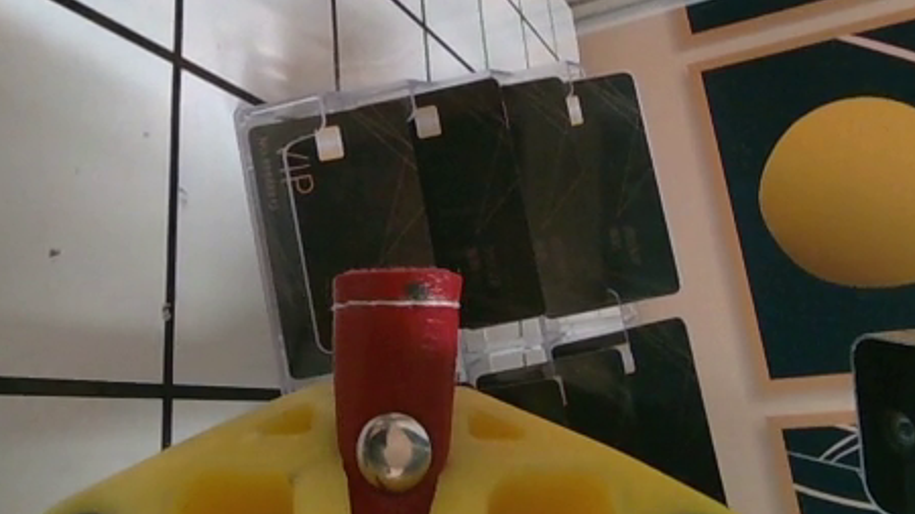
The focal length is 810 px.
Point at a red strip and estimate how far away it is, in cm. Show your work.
Position in the image: (399, 348)
Edges: (338, 444), (450, 444)
Size in pixels = 450 - 338 = 112 px
Actual size ~ 1.0 cm
Depth = focal length * actual size / size in pixels = 810 * 1.0 / 112 = 7.2 cm
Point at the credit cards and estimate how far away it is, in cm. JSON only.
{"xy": [470, 216], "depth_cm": 28.2}
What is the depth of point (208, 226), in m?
0.250
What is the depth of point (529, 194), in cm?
29.4
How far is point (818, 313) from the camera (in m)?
0.714
